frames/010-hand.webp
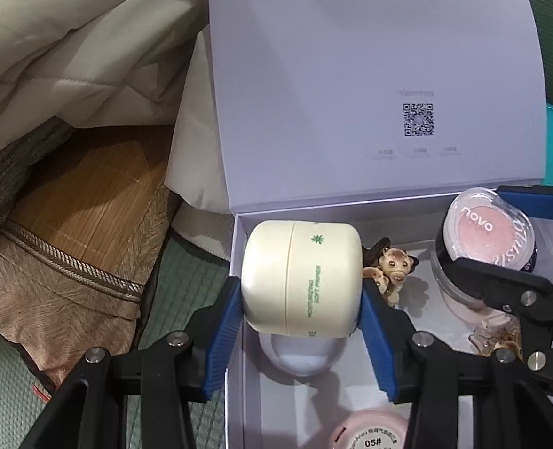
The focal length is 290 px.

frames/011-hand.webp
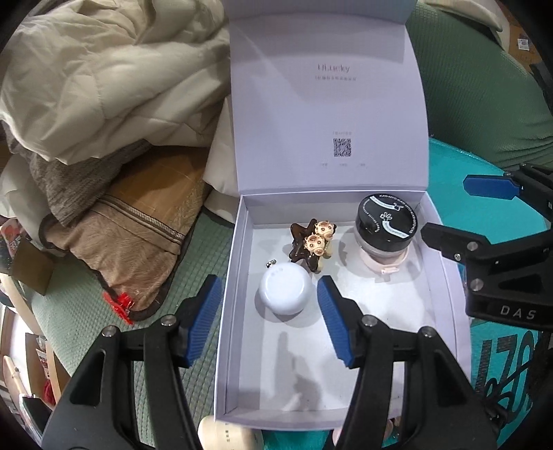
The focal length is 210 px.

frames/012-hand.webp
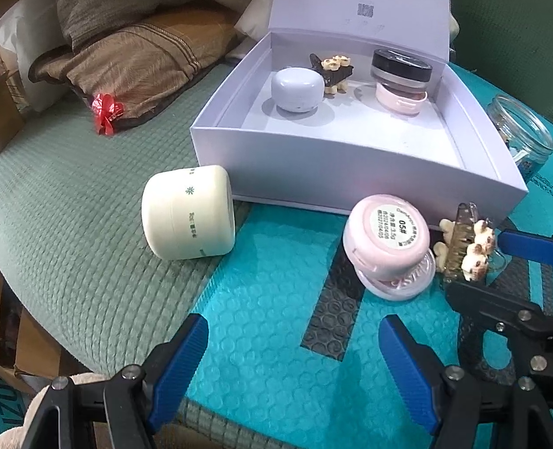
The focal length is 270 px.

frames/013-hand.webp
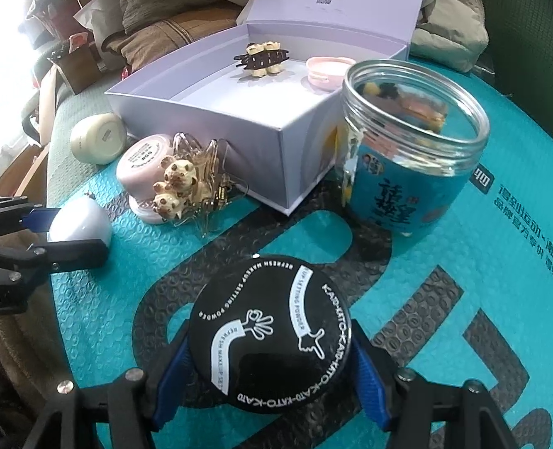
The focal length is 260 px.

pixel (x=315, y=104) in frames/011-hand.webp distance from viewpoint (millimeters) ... 207
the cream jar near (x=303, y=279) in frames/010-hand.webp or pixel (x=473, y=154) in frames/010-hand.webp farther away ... pixel (x=473, y=154) in frames/010-hand.webp
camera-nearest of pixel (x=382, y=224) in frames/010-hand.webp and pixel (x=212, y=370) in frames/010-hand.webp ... pixel (x=212, y=370) in frames/010-hand.webp
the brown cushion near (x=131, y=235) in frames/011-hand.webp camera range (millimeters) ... 249
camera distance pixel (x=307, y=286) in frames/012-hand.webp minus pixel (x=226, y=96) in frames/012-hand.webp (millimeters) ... -33
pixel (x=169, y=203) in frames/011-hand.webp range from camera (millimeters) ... 277
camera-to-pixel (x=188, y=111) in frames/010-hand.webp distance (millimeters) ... 163
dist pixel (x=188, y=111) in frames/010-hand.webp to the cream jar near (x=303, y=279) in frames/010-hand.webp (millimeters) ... 124
